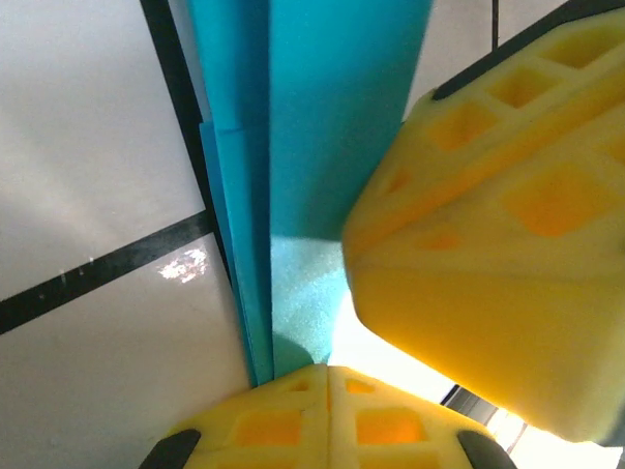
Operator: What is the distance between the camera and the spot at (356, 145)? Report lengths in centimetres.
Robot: 6.8 centimetres.
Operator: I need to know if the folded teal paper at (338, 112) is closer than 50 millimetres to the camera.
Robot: No.
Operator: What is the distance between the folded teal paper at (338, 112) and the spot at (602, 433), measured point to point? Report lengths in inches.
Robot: 2.2 inches.
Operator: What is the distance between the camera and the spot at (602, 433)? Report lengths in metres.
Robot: 0.052 metres.
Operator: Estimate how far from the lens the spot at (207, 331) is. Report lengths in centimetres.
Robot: 7.2 centimetres.
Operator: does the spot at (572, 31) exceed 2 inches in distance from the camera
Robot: Yes.
